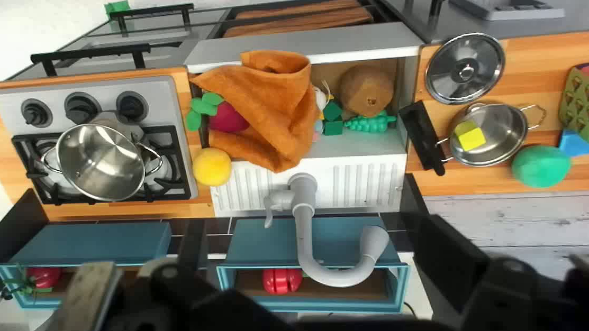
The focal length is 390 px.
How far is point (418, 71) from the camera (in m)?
0.524
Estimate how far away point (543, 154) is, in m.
0.539
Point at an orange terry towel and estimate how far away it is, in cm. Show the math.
Position in the image: (263, 86)
Edges: (245, 52), (279, 171)
Apparent span = √((279 - 245)² + (171 - 52)²) = 124 px
True span ≈ 18.2 cm
Distance = focal length × true span / apparent span = 390 × 18.2 / 124 = 57.2 cm
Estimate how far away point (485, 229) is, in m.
0.592
